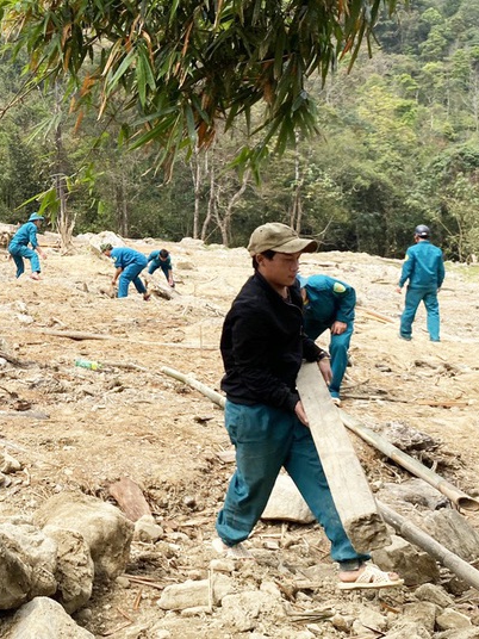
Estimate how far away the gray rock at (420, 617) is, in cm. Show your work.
Opposite edges: (400, 615), (434, 627)
True span ≈ 14.8 cm
Span in pixels = √((434 − 400)² + (627 − 615)²) = 36 px
Focal length ≈ 810 px
Distance = focal length × true span ÷ span in pixels = 810 × 14.8 ÷ 36 = 333.0 cm
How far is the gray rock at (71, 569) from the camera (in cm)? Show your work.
Opposite edges: (53, 525), (72, 614)
True span ≈ 34.4 cm
Span in pixels = √((72 − 53)² + (614 − 525)²) = 91 px
Distance = focal length × true span ÷ span in pixels = 810 × 34.4 ÷ 91 = 306.2 cm
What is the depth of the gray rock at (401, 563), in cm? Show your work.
Opposite edges: (384, 546), (435, 582)
True span ≈ 29.3 cm
Span in pixels = √((435 − 384)² + (582 − 546)²) = 62 px
Distance = focal length × true span ÷ span in pixels = 810 × 29.3 ÷ 62 = 382.8 cm
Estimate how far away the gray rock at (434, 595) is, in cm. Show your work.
Opposite edges: (414, 590), (454, 602)
True span ≈ 18.6 cm
Span in pixels = √((454 − 414)² + (602 − 590)²) = 42 px
Distance = focal length × true span ÷ span in pixels = 810 × 18.6 ÷ 42 = 358.7 cm
